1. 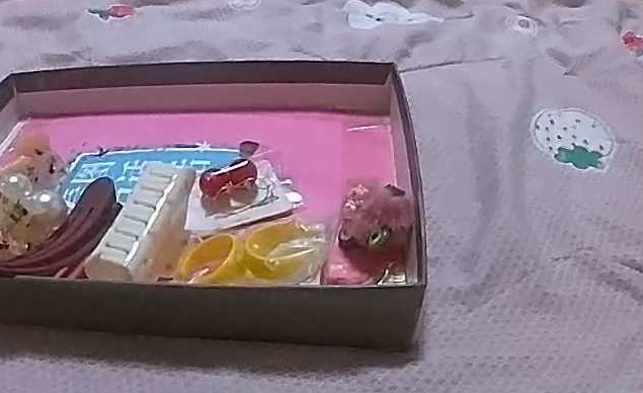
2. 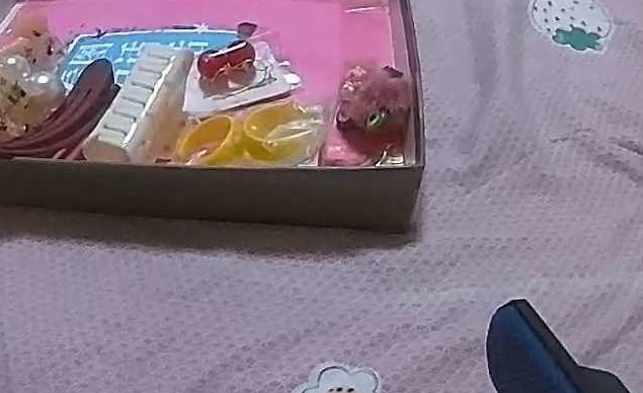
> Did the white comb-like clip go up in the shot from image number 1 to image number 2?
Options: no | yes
yes
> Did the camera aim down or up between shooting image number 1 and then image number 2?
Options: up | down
down
